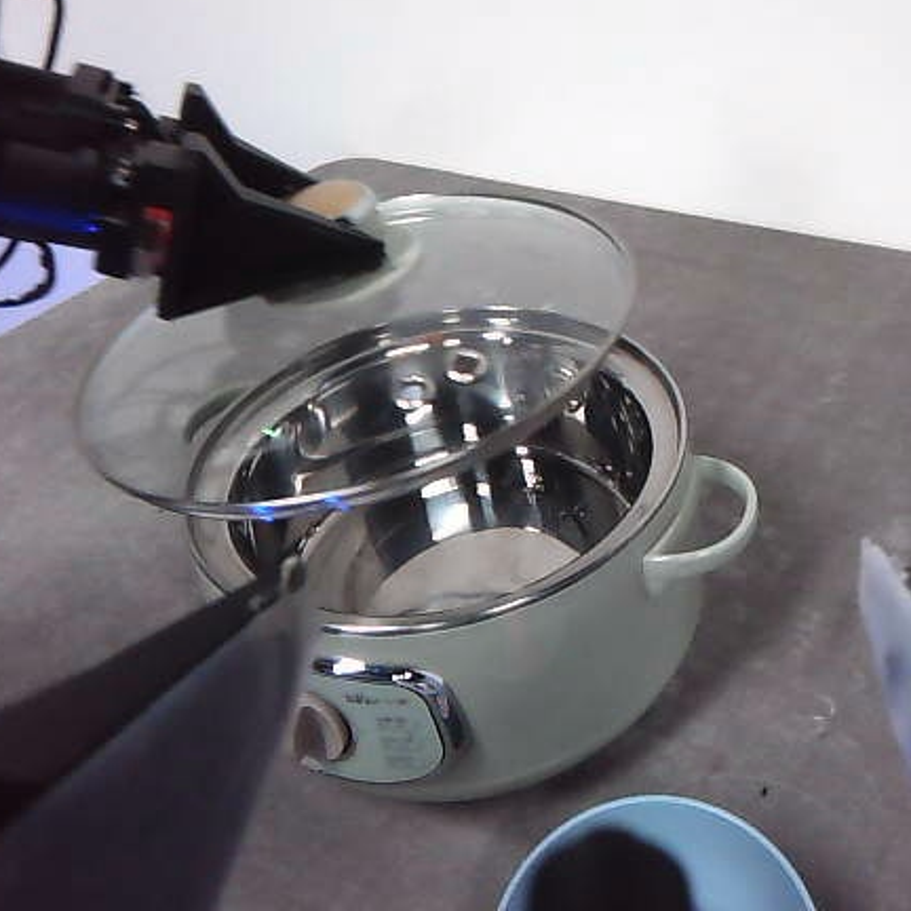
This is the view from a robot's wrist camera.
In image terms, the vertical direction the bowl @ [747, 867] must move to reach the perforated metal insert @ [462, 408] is up.
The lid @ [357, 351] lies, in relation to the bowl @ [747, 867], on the left side of it in the image.
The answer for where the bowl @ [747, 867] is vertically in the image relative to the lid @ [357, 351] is down.
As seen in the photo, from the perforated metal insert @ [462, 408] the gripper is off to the right.
